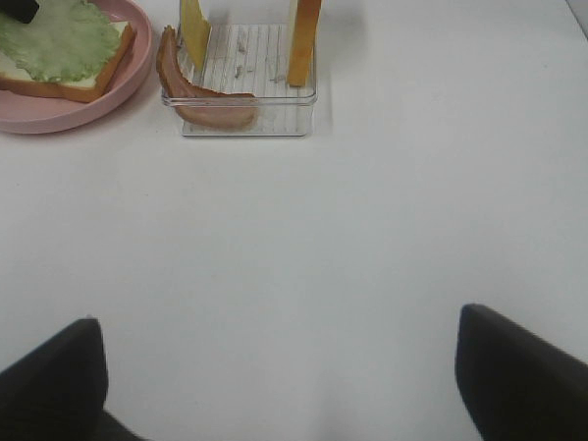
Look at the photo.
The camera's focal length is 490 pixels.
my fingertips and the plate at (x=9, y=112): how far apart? Roughly 44.1 centimeters
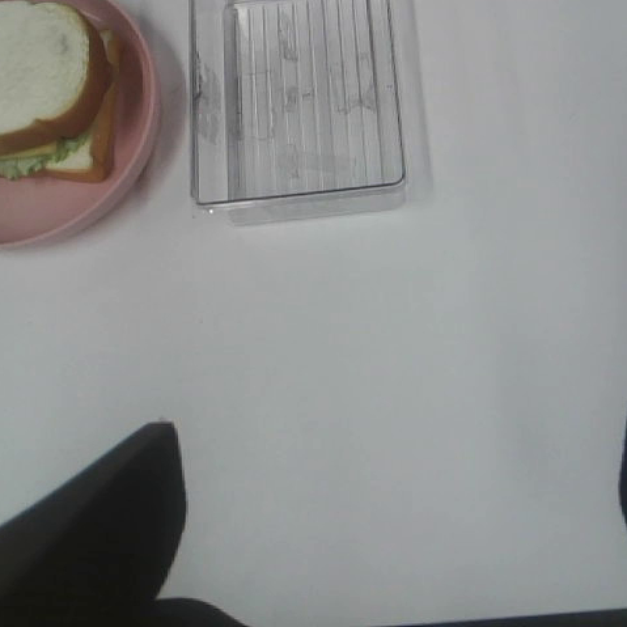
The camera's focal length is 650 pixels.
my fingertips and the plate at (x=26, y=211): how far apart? Roughly 39.7 centimeters
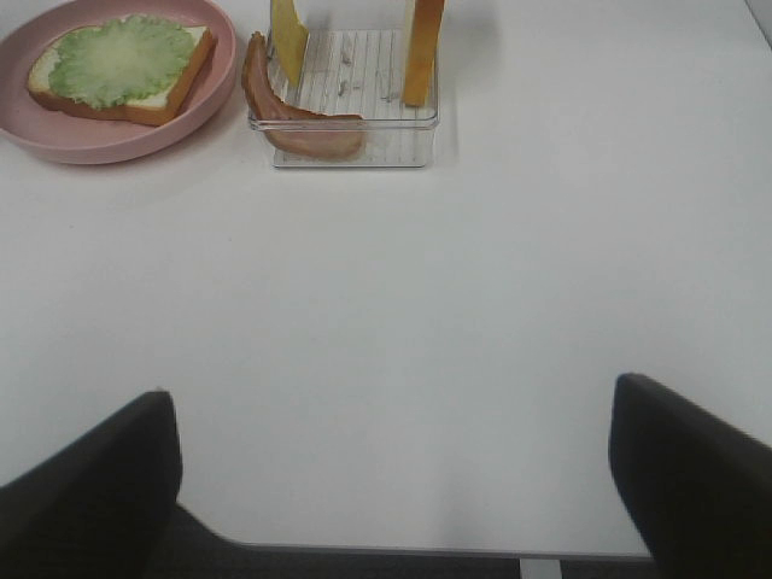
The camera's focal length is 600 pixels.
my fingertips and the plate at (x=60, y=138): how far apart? Roughly 44.1 centimeters
